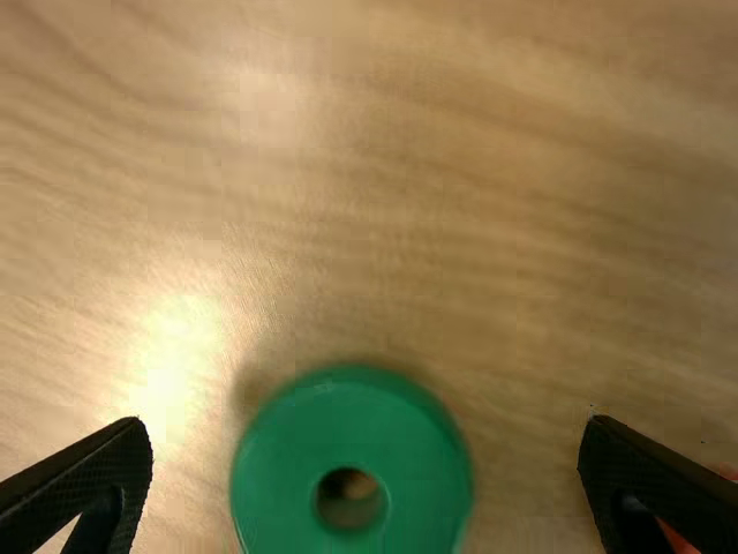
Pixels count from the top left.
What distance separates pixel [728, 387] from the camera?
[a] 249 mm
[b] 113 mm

b

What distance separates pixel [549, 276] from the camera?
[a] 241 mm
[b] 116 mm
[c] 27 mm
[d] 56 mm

b

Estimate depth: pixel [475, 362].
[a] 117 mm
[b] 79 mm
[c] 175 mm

a

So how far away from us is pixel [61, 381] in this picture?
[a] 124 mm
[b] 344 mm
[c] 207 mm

a

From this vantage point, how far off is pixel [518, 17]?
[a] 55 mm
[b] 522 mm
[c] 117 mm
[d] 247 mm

c

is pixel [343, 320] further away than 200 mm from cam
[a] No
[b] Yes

a

